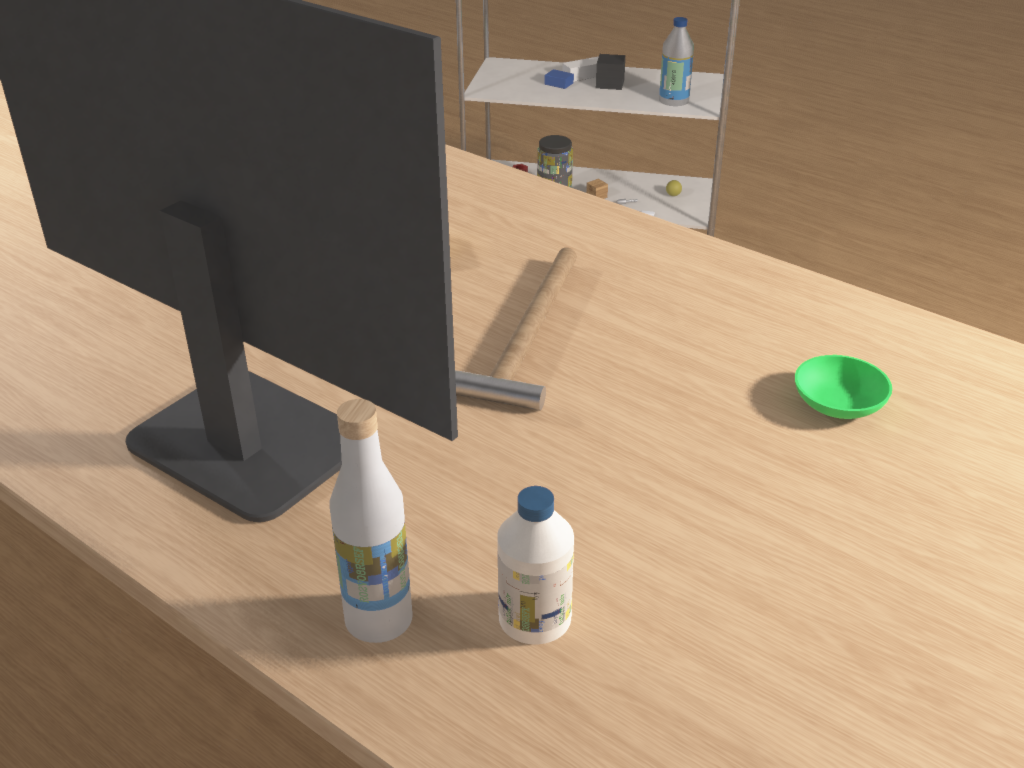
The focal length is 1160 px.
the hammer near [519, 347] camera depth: 1.328m
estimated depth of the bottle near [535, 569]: 0.951m
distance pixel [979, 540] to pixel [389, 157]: 0.665m
